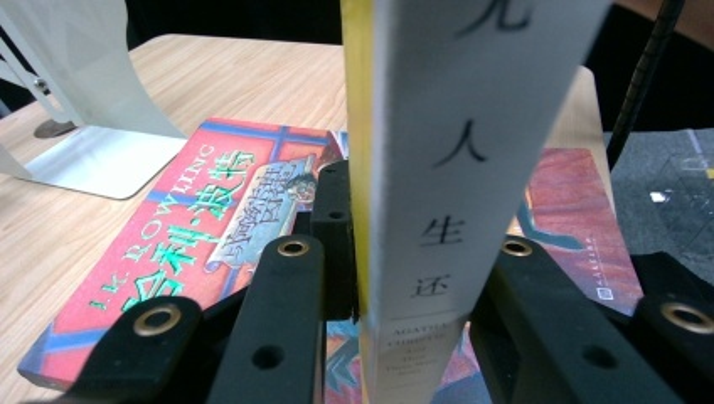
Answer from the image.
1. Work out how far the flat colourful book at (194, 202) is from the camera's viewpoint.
7.9 inches
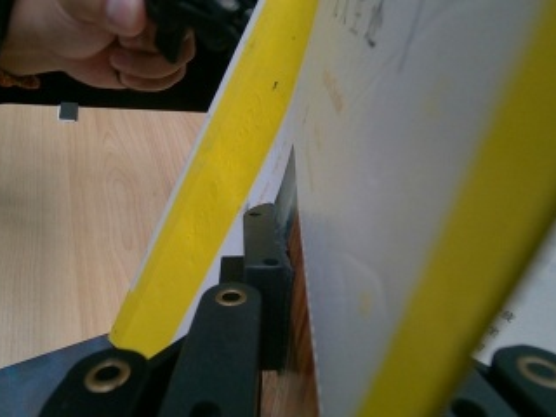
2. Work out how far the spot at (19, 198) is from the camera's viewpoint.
12.8 inches
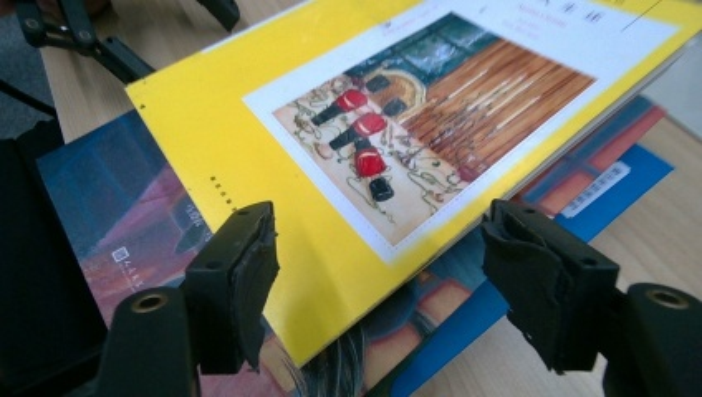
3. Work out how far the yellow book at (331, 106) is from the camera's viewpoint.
6.0 inches
